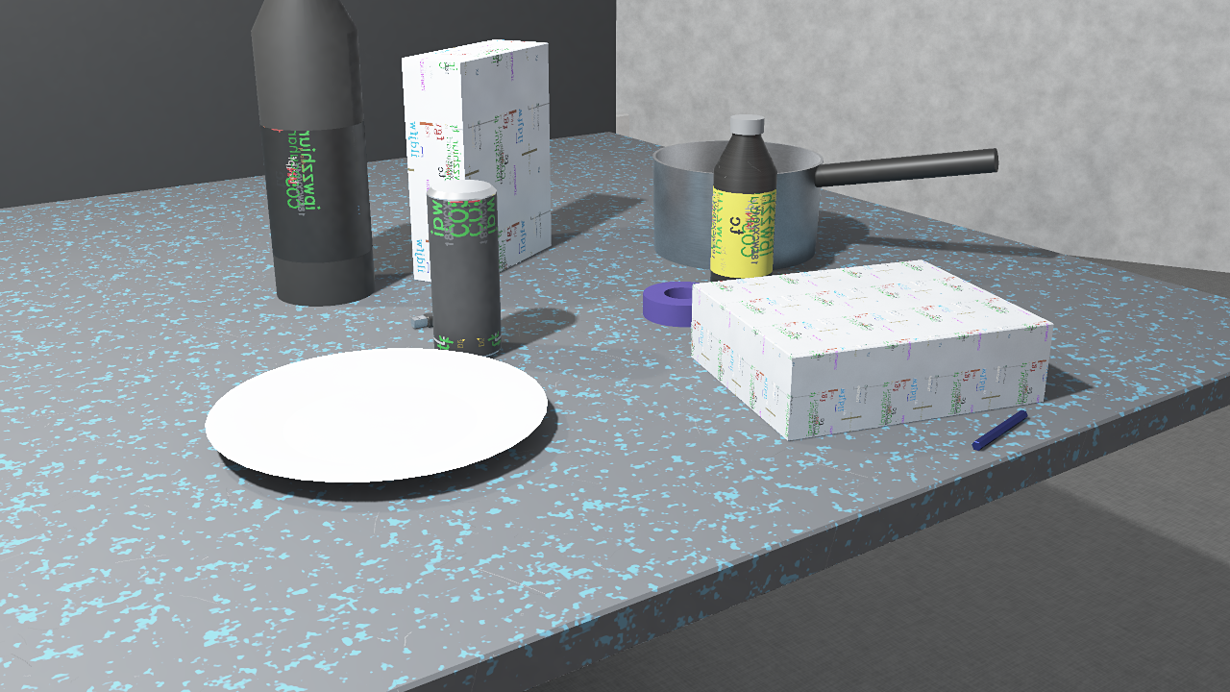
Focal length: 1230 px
Input: How far away from the viewer does the box at pixel (481, 138) sit (meters)? Return JSON.
Output: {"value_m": 1.11}
Input: Depth check: which is nearer the camera, the bottle at pixel (744, 204) or point (611, 134)? Return JSON.
Output: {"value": "bottle at pixel (744, 204)"}
Input: What is the depth value of the plate at pixel (376, 415) (meters)? Return JSON.
Output: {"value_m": 0.85}
Input: Is the separation between point (1189, 254) and the camera under 2 m? Return JSON.
Output: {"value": false}
Input: Along the viewing direction, how far away is point (806, 35) (meters)? Return JSON.
Output: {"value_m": 4.05}
